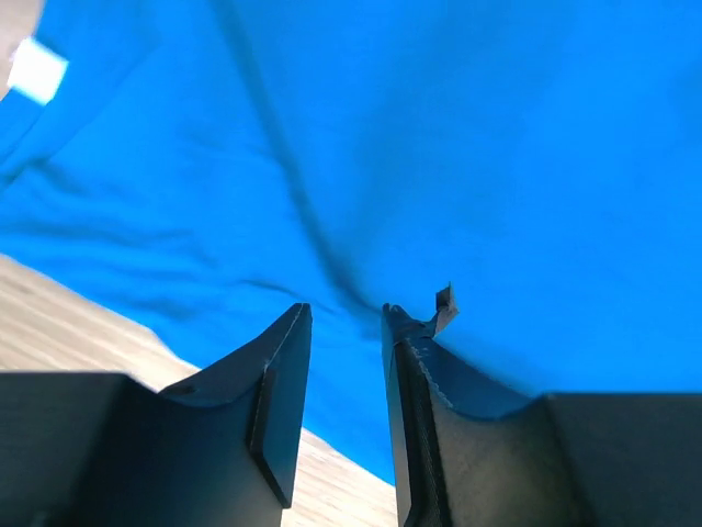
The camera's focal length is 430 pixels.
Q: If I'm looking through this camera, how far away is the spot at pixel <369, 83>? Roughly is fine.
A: 0.21 meters.
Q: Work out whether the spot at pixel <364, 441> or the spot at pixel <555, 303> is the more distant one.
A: The spot at pixel <364, 441>.
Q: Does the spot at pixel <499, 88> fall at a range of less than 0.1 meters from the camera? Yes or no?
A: No.
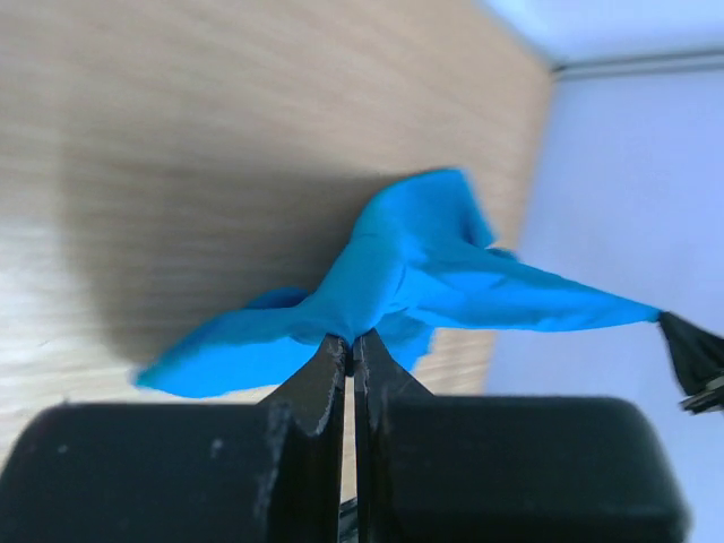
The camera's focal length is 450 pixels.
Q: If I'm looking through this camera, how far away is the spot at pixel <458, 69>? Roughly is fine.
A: 0.59 meters.
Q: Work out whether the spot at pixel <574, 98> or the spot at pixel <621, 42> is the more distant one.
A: The spot at pixel <574, 98>.
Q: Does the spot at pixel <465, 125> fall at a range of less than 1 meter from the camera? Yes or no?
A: Yes.
